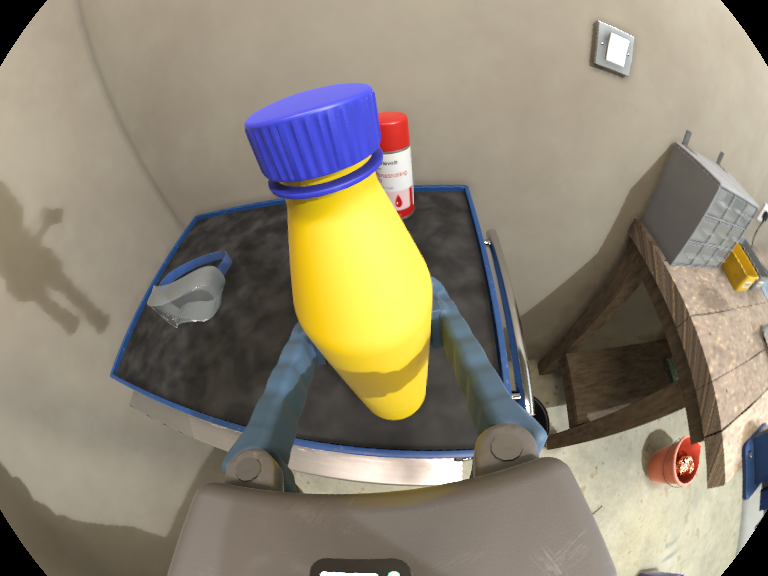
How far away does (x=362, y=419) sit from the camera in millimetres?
263

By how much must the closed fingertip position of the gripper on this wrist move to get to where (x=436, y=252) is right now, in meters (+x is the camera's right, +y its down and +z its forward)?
(0.085, -0.067, 0.218)

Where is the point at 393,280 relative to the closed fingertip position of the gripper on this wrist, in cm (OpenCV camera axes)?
(0.9, -1.6, -9.0)

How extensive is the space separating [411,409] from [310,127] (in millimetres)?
218

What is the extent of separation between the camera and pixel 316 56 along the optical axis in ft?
0.99

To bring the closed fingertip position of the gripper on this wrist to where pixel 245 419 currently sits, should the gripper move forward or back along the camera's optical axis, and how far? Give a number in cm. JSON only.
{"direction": "forward", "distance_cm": 9.4}

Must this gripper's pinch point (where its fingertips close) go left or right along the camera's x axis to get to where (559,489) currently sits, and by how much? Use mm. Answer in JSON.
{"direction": "right", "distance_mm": 42}

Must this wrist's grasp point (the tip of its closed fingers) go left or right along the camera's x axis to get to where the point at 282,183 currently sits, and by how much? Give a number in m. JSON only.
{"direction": "left", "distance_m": 0.021}

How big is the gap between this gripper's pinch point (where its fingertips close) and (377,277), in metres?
0.10

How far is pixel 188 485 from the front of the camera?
1.641ft

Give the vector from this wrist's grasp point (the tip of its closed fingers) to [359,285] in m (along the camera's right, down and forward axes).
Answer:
(-0.002, -0.014, -0.095)

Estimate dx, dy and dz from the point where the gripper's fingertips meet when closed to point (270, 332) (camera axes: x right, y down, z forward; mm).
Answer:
(-151, 48, 167)

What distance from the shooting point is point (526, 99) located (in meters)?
0.33

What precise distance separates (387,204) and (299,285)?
1.57 inches

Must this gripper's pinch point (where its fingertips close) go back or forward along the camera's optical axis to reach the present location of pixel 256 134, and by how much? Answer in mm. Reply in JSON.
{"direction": "back", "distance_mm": 129}

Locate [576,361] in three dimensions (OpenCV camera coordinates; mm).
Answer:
(783, 299, 862)

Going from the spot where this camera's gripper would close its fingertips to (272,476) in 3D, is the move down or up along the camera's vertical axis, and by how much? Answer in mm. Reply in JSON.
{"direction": "down", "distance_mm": 41}

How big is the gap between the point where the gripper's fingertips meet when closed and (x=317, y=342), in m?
0.08

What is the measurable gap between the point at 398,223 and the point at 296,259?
3.5 cm

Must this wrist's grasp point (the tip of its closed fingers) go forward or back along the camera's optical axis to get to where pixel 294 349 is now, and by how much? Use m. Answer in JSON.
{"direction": "back", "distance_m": 0.051}
